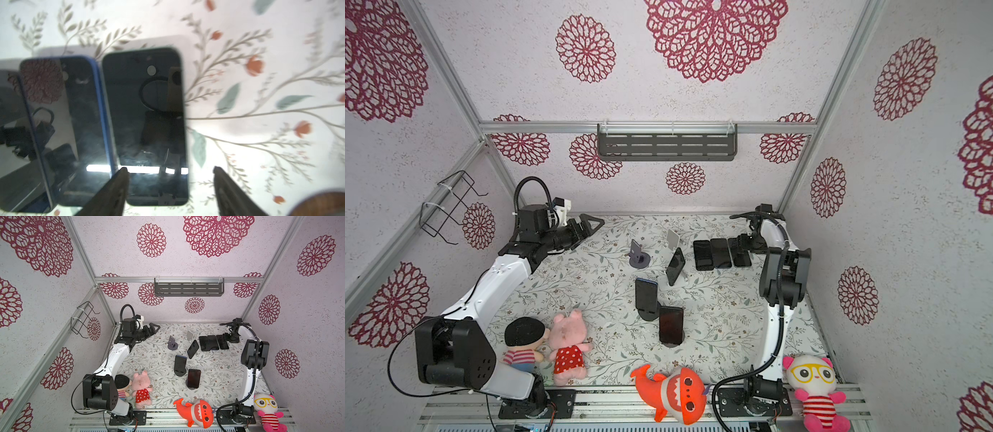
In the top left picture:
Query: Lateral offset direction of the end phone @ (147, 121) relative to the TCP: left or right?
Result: left
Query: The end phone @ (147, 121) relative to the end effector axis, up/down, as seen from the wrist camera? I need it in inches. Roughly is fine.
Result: up 1
